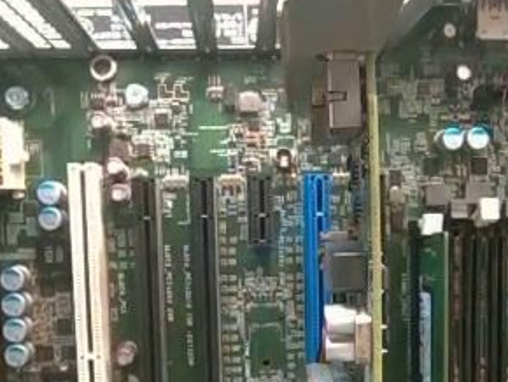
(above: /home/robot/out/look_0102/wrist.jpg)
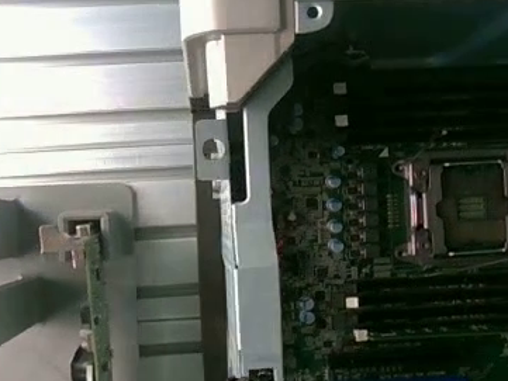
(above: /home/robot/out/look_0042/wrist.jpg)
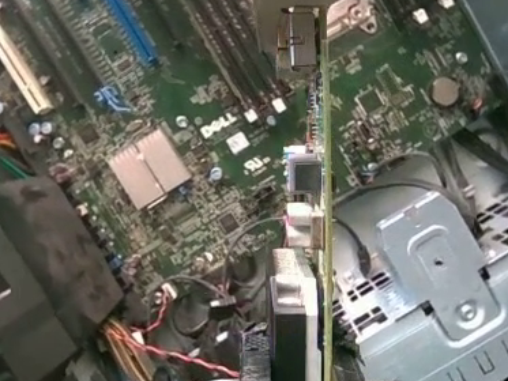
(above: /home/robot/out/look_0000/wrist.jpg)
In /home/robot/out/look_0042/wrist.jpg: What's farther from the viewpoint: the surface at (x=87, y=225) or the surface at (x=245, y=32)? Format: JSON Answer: {"result": "surface at (x=87, y=225)"}
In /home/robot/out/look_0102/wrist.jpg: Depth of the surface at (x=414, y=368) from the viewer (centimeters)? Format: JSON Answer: {"result_cm": 25.0}
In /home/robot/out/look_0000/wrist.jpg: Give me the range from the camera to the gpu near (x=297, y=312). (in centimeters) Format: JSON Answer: {"result_cm": 12.3}
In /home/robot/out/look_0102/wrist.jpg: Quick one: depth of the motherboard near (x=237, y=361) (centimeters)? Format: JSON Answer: {"result_cm": 25.4}
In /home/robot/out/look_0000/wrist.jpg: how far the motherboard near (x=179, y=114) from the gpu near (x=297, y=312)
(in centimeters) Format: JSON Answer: {"result_cm": 28.0}
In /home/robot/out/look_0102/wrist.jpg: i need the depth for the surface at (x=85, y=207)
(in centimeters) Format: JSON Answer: {"result_cm": 24.4}
